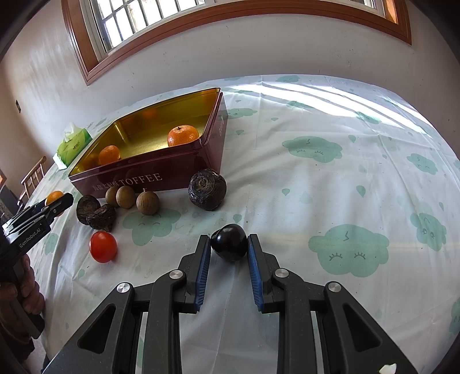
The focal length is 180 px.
The physical width of the dark fruit comes out to 0.9 in.
From where the picture was taken, the dark fruit is about 4.3 in away.
